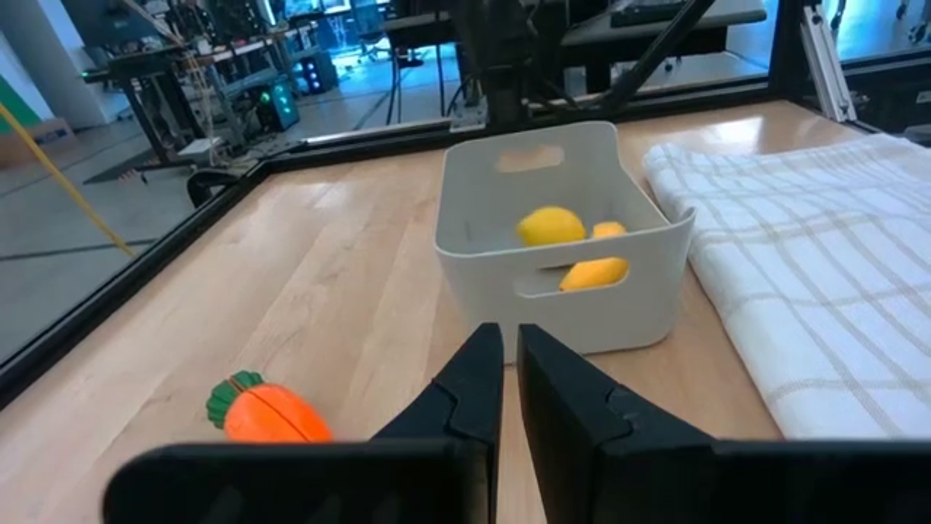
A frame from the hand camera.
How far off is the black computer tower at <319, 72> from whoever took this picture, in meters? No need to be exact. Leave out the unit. 4.56
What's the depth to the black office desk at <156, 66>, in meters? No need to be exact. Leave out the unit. 3.44
